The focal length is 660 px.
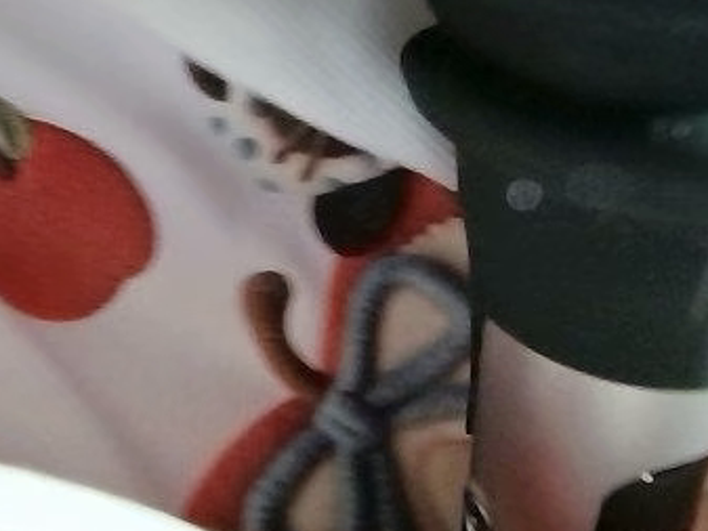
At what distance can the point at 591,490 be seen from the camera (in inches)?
3.72

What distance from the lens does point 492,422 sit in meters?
0.10

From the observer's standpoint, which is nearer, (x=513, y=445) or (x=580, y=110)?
(x=580, y=110)

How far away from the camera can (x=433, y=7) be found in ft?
0.21

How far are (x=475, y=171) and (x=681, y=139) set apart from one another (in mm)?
19

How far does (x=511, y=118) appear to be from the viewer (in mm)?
65

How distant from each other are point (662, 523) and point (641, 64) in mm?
67

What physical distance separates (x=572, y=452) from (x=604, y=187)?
1.64 inches

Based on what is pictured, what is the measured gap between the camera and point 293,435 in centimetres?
12.1

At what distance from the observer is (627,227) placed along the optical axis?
0.07m

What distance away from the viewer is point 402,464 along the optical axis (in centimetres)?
12.0

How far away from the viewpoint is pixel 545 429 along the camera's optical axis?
9.0cm

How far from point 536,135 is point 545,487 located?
0.06 metres

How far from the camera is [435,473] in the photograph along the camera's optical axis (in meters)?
0.12

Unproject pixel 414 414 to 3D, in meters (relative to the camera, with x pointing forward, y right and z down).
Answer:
(0.121, 0.011, 0.026)

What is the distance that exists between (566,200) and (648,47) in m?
0.02

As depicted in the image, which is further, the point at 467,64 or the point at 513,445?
the point at 513,445

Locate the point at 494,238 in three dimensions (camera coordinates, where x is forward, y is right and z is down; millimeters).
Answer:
(74, 15, -3)

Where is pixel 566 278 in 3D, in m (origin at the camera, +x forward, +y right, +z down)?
(0.073, 0.022, 0.001)
